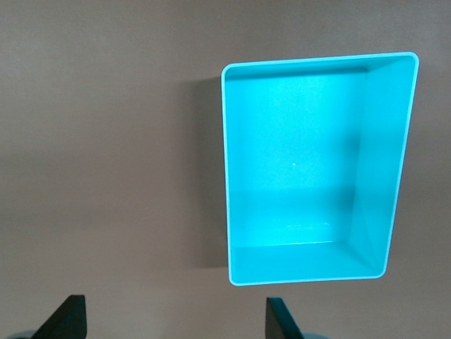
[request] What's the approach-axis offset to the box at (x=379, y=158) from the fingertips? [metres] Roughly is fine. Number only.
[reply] 0.29
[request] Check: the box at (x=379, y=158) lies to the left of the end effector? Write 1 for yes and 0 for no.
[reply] 0
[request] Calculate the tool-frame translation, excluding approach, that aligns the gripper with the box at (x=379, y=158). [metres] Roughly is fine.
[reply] 0.28 right and 0.08 up
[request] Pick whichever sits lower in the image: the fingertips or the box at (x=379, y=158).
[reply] the fingertips
